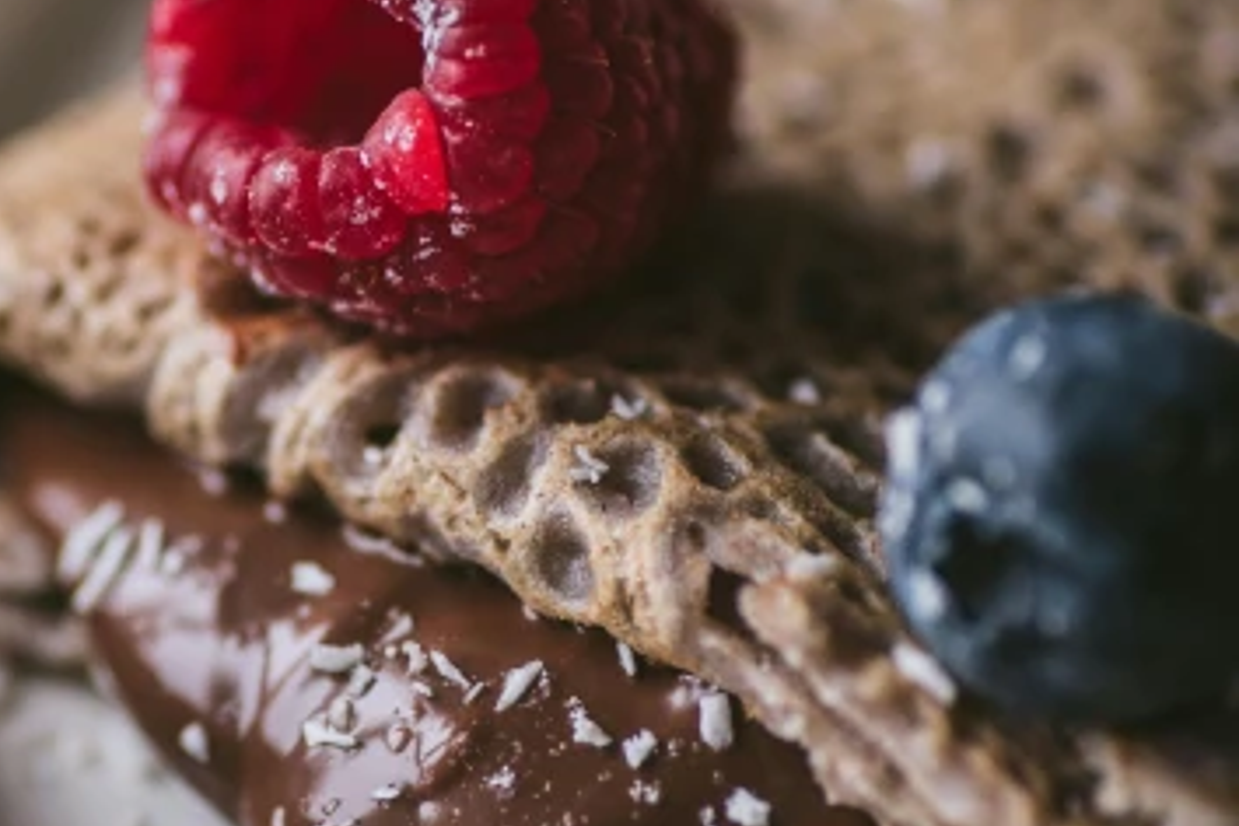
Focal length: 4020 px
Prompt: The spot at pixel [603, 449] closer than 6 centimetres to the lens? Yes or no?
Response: No

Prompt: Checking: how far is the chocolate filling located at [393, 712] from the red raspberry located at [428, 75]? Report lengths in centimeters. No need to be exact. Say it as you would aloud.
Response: Two centimetres

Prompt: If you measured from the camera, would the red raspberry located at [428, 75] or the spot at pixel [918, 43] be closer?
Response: The red raspberry located at [428, 75]

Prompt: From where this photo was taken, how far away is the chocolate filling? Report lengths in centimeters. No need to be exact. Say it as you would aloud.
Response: Fifteen centimetres

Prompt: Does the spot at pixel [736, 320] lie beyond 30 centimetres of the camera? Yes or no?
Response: No

